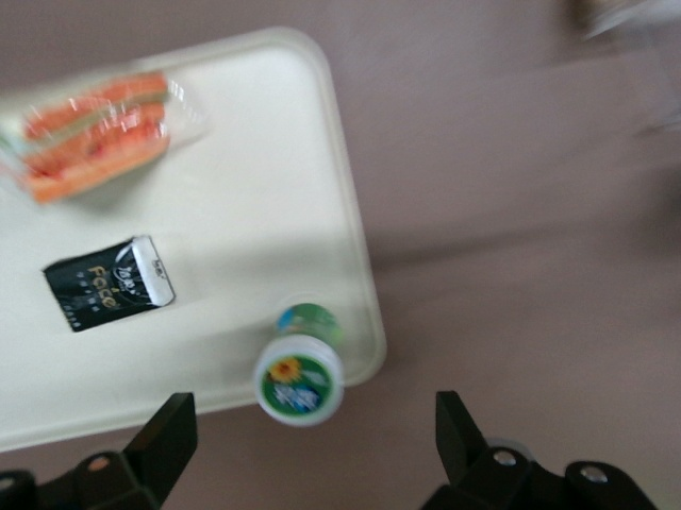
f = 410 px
How far back from the lens is point (570, 480)? Tell me briefly.
Point (570, 480) sits about 3.6 inches away.
Estimate the distance between the camera and point (567, 218). Tell me briefly.
Depth: 12.3 inches.
depth from camera for point (305, 434)
Tell me briefly.
It's roughly 14.0 inches from the lens.
